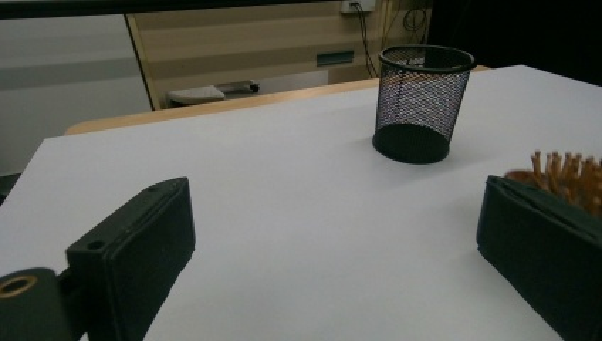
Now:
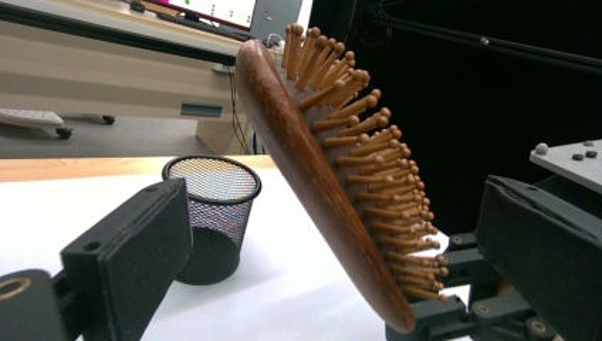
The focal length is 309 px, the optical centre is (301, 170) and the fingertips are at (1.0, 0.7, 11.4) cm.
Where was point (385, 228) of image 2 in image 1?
out of view
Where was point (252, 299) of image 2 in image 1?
[474, 174]
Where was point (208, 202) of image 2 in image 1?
[419, 70]
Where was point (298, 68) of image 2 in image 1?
out of view
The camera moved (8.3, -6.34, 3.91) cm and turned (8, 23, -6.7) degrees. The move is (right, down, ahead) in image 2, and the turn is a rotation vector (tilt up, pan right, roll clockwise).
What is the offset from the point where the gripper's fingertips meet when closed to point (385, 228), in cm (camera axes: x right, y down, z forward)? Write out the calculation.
In image 1: out of view, so can't triangulate
Depth by eye ≈ 10.8 cm
Right of the camera = (x − centre x) × depth ÷ focal length = (385 − 301) × 10.8 ÷ 309 = 2.9 cm
Down from the camera = (y − centre y) × depth ÷ focal length = (228 − 170) × 10.8 ÷ 309 = 2.0 cm
Offset = (right, down, depth) − fingertips = (2.9, 2.0, 10.8) − (1.0, 0.7, 11.4) = (1.9, 1.3, -0.6) cm
Between the fingers? maybe
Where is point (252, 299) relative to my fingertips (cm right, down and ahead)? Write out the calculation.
In image 1: (474, 174)
Lens distortion: small
Without the rotation = (474, 174) rotated by (-8, -23, 6.7) degrees = (332, 226)
Parallax in x = 332 − 252 = 80 px
Pixels from centre = 332 − 301 = 31 px
Depth = (focal length × move right − pixels from centre × move ahead) ÷ parallax = (309 × 8.3 − 31 × 3.91) ÷ 80 = (2564.7 − 121.21) ÷ 80 = 2443.49 ÷ 80 = 30.5 cm
Right of the camera = (x − centre x) × depth ÷ focal length = (252 − 301) × 30.5 ÷ 309 = -4.8 cm
Down from the camera = (y − centre y) × depth ÷ focal length = (299 − 170) × 30.5 ÷ 309 = 12.7 cm
Offset = (right, down, depth) − fingertips = (-4.8, 12.7, 30.5) − (1.0, 0.7, 11.4) = (-5.8, 12.0, 19.1) cm
Between the fingers? no
